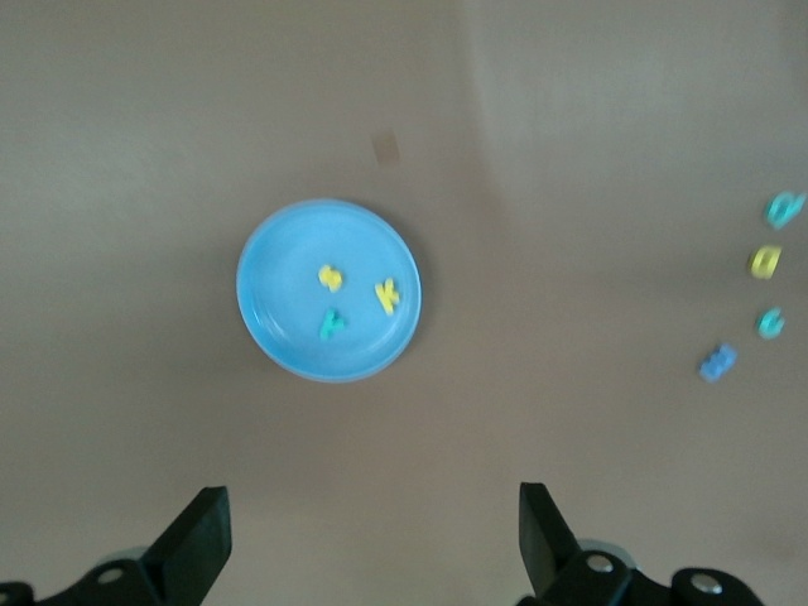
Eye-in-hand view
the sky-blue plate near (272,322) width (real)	199 mm.
